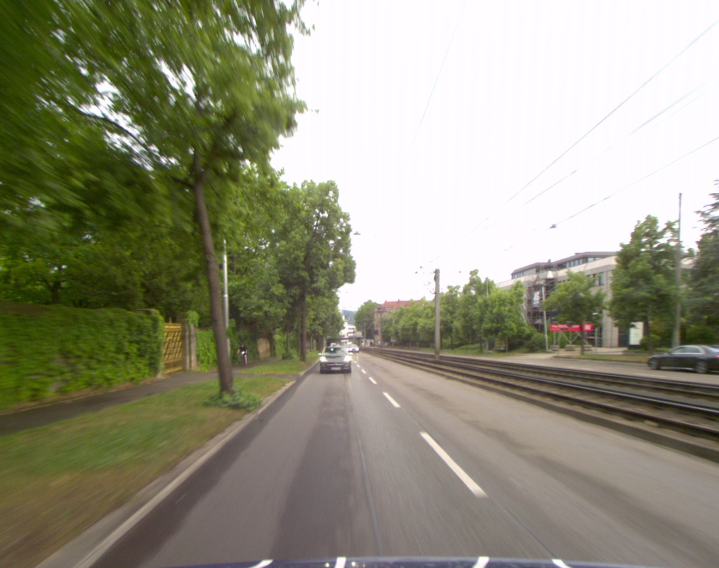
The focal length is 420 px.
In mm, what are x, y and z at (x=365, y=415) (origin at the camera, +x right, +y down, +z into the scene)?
(107, 3088, 9493)

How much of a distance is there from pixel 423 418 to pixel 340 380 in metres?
9.62

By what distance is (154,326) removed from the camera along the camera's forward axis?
16766mm

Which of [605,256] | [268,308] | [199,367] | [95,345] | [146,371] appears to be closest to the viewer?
[95,345]

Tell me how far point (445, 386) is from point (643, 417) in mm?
7121

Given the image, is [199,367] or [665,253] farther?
[665,253]

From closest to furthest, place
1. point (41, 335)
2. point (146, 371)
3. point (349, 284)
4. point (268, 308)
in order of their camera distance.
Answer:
point (41, 335), point (146, 371), point (268, 308), point (349, 284)

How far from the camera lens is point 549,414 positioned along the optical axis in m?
8.80

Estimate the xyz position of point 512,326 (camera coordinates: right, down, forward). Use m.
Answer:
(18.51, 5.48, 52.15)

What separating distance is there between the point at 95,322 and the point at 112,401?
2.72 m

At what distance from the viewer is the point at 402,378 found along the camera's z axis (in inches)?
748

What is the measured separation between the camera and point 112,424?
24.8ft

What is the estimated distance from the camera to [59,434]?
6972 millimetres

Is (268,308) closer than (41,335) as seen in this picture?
No

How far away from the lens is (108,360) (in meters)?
13.1

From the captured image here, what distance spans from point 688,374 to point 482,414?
65.1 feet

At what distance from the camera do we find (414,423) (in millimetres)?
8350

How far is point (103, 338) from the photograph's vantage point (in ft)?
42.9

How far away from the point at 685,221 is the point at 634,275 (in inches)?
172

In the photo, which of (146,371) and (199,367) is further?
(199,367)

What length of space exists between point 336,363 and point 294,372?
2.49 metres

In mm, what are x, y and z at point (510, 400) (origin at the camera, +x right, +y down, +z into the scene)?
(3926, 3072, 10865)

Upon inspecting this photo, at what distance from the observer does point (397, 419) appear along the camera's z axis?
883 centimetres
